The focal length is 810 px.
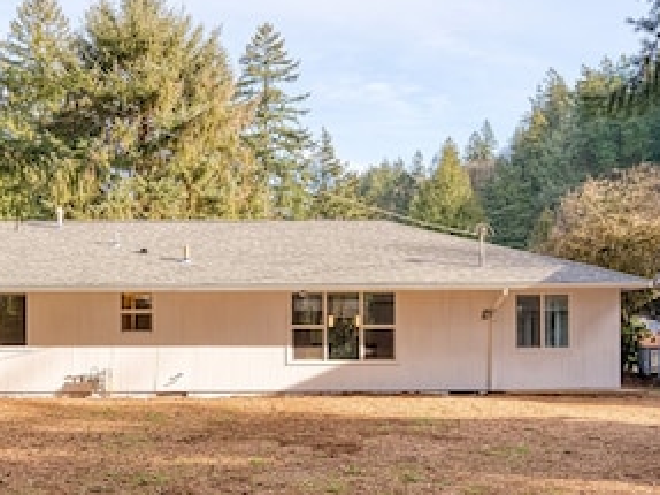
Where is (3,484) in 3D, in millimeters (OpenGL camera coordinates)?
(-3068, -2220, -7218)

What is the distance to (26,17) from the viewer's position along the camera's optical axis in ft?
105

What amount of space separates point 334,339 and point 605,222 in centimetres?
834

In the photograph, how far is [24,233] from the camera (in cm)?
1853

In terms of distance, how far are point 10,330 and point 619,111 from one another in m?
14.2

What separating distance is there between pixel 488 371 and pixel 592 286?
258 centimetres

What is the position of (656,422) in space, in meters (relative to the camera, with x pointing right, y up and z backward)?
(4.91, -2.68, -12.71)

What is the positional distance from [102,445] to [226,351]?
260 inches

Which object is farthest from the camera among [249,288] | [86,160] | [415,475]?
[86,160]

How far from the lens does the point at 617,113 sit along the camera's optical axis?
412 cm

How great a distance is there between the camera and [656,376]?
67.9 ft

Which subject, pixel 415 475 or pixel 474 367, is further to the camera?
pixel 474 367

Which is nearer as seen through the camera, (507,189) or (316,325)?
(316,325)

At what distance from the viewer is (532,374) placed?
16773mm

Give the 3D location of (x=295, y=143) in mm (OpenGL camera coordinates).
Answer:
(-1666, 4652, -37615)

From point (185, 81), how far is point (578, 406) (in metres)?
20.3

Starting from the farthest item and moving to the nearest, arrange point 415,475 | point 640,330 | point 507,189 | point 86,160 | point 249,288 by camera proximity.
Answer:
point 507,189
point 86,160
point 640,330
point 249,288
point 415,475

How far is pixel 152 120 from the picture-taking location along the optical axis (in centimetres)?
2856

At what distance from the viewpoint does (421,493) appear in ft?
23.3

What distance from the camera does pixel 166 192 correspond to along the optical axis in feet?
92.6

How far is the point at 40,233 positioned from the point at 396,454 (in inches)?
486

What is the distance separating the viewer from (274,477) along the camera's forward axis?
25.2 feet

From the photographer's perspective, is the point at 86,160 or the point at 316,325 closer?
the point at 316,325
